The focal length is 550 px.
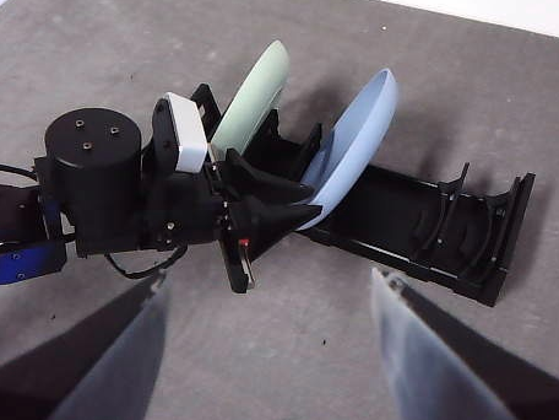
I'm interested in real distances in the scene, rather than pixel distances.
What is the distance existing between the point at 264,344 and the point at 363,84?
386mm

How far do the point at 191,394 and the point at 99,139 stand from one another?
29.8cm

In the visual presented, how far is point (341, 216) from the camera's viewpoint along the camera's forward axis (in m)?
0.644

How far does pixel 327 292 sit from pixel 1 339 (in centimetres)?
36.1

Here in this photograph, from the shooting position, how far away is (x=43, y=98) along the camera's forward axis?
821 millimetres

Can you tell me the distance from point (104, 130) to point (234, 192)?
0.132 metres

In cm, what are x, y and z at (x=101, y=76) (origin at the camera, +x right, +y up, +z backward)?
(-27.2, 20.3, -83.4)

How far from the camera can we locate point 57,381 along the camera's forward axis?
8.2cm

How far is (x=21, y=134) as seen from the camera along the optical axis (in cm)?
78.5

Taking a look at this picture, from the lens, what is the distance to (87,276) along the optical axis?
649mm

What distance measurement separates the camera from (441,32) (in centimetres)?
79.8

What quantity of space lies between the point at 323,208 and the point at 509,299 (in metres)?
0.228

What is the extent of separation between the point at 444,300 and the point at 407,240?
0.075 metres

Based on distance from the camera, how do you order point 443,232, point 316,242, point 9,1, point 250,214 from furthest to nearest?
point 9,1, point 316,242, point 443,232, point 250,214

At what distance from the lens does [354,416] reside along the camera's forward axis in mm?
535

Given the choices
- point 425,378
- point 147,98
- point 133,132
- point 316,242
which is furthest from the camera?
point 147,98

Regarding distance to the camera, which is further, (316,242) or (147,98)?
(147,98)

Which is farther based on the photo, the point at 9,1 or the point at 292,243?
the point at 9,1

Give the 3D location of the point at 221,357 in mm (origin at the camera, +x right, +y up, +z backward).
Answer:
(-60, -152, -579)

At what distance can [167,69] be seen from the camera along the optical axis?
32.52 inches

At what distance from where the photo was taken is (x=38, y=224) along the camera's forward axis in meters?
0.416

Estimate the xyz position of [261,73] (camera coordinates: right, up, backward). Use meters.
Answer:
(-0.018, 0.135, -0.538)
